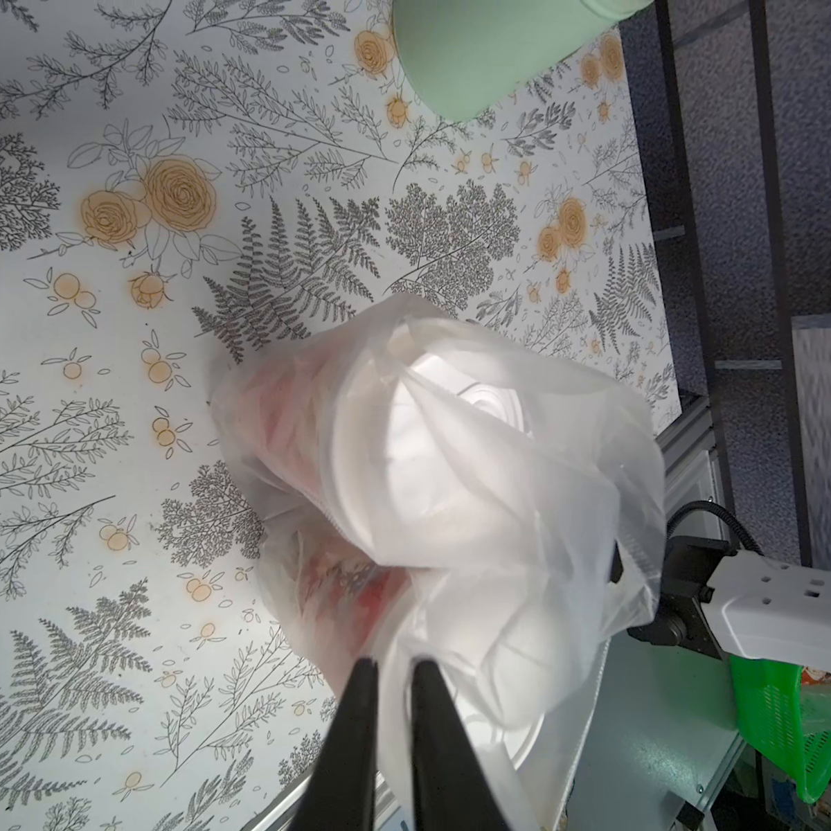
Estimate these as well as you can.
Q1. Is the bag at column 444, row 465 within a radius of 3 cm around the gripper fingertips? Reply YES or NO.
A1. NO

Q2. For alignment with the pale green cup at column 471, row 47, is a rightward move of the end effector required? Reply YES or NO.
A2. YES

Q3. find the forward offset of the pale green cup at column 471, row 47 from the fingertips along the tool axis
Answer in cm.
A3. 30.8

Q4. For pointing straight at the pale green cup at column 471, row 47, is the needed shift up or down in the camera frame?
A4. up

